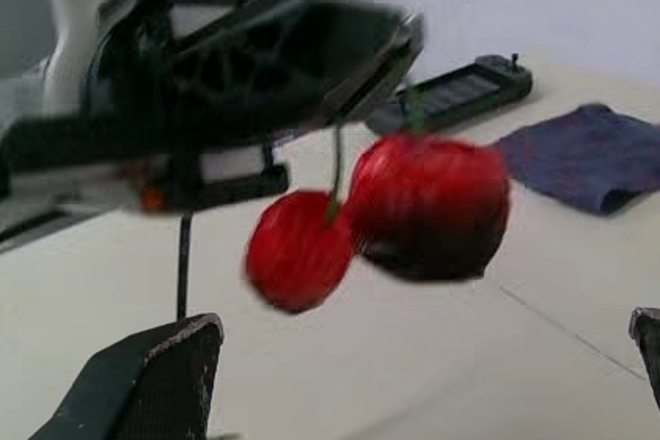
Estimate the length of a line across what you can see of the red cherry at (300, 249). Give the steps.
Physical span ≈ 2.2 cm
Endpoints: (257, 228), (344, 271)
Span in the image = √((344 - 257)² + (271 - 228)²) = 97 px
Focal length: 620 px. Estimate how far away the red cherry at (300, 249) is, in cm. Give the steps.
Distance from the camera = focal length · physical span / span in the image = 620 · 2.2 / 97 = 14.1 cm
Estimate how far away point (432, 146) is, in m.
0.105
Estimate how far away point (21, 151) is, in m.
0.138
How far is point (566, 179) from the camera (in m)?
0.551
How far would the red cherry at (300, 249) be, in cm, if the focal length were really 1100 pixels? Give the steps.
Distance from the camera = focal length · physical span / span in the image = 1100 · 2.2 / 97 = 24.9 cm
